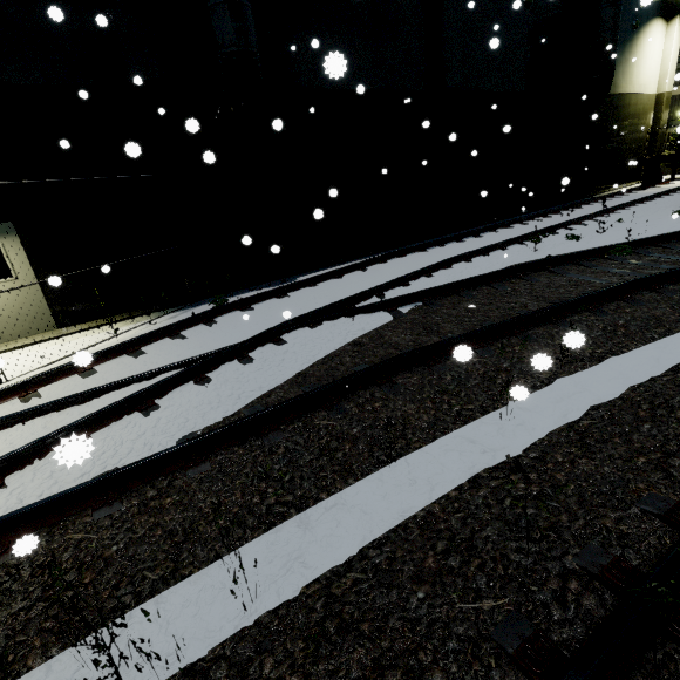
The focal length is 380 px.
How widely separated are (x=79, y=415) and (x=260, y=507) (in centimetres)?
287

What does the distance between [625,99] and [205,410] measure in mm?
28333

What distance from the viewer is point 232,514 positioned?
307 cm

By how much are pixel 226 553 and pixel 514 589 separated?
6.32 feet

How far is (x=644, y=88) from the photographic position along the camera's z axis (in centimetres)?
2188

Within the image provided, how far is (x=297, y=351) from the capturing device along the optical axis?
552 cm

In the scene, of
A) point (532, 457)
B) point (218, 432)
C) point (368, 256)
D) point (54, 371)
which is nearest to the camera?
point (532, 457)

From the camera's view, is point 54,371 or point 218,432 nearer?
point 218,432

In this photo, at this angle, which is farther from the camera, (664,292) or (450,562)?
(664,292)

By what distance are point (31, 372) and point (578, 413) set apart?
317 inches

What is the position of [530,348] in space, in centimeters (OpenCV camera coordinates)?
(250, 11, 492)

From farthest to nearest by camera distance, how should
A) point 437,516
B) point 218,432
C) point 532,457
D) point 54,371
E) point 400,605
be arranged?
point 54,371 > point 218,432 > point 532,457 > point 437,516 > point 400,605

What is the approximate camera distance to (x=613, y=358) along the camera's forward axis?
463cm

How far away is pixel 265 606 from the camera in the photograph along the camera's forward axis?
242 centimetres

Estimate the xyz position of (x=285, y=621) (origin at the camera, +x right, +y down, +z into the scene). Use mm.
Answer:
(-326, 1687, 2300)

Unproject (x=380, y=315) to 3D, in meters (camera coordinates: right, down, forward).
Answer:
(0.72, -0.43, 6.63)

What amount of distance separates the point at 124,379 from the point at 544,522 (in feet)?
16.3

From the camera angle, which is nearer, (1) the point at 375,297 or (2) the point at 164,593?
(2) the point at 164,593

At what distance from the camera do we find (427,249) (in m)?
11.7

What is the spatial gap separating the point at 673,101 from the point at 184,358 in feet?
116

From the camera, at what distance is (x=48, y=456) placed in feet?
12.4

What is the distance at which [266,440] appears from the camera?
12.3 feet

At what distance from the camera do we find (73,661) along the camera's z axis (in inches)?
89.4
